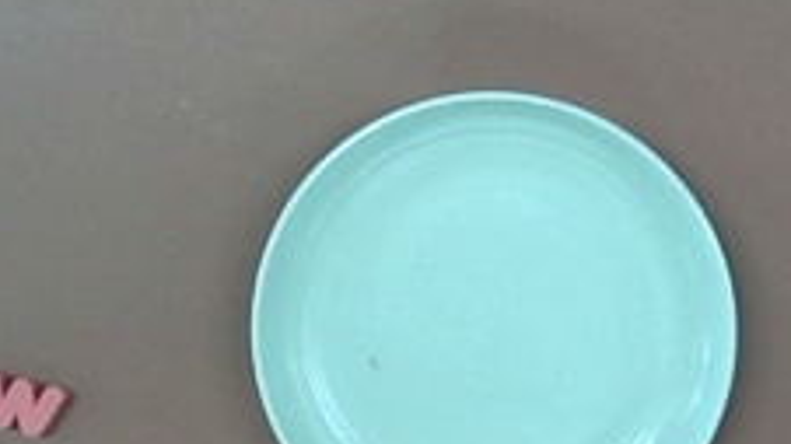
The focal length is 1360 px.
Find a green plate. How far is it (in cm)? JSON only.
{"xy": [498, 330], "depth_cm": 57.8}
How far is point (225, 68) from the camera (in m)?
0.563
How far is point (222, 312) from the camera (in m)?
0.581
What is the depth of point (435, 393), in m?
0.582
